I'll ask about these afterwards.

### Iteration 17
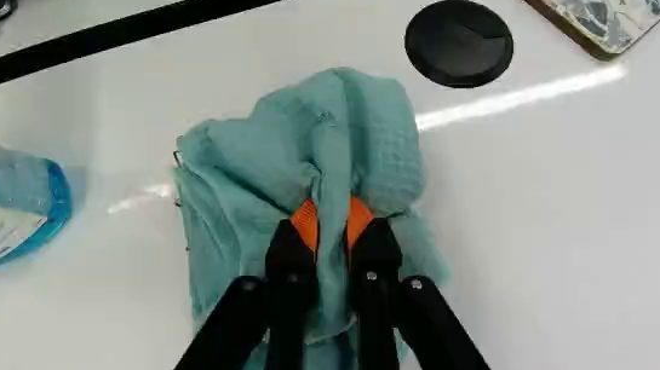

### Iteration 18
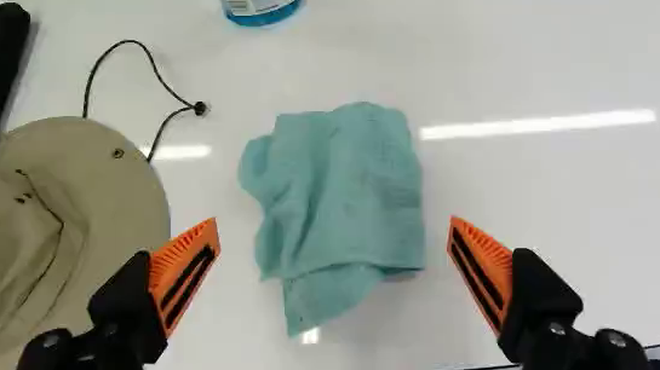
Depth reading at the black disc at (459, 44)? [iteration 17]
0.247 metres


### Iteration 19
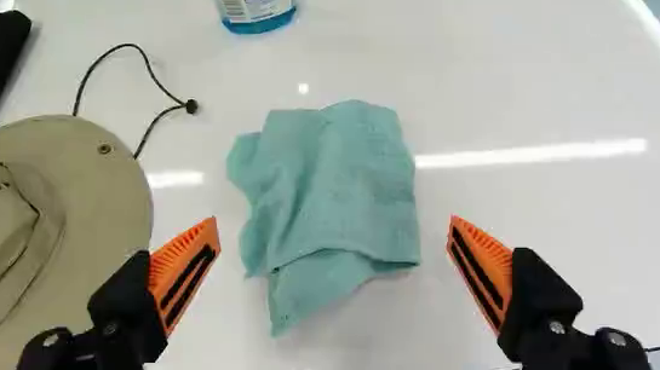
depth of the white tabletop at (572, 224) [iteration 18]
0.293 metres

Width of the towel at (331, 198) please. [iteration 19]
0.169 metres

